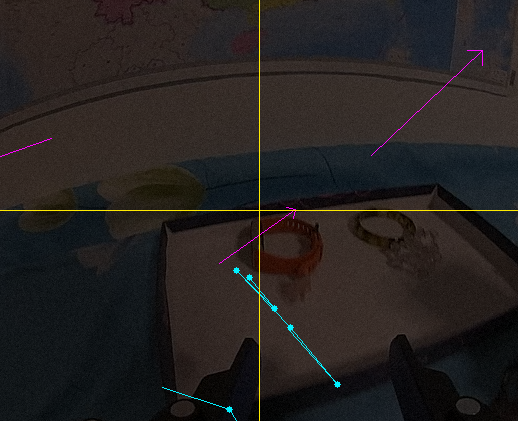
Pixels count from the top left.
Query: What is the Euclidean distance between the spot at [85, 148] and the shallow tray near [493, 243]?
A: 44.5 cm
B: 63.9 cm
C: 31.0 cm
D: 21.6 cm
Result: A: 44.5 cm
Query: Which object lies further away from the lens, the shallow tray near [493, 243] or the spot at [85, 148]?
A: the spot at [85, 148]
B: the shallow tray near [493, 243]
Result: A: the spot at [85, 148]
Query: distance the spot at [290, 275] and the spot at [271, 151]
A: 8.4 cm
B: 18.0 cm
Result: B: 18.0 cm
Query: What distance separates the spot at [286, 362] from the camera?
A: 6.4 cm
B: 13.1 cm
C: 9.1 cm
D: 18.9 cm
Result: D: 18.9 cm
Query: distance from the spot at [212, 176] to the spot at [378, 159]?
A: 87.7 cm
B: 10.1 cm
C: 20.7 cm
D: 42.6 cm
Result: C: 20.7 cm
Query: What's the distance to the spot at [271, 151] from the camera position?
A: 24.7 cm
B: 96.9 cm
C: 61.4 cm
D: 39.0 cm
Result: D: 39.0 cm
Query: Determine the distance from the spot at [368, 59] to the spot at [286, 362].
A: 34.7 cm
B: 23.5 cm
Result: A: 34.7 cm
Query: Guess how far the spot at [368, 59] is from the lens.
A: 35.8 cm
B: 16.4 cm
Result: A: 35.8 cm
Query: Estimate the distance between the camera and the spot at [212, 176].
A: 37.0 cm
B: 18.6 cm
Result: A: 37.0 cm
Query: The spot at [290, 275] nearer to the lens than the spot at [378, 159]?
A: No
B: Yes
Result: B: Yes
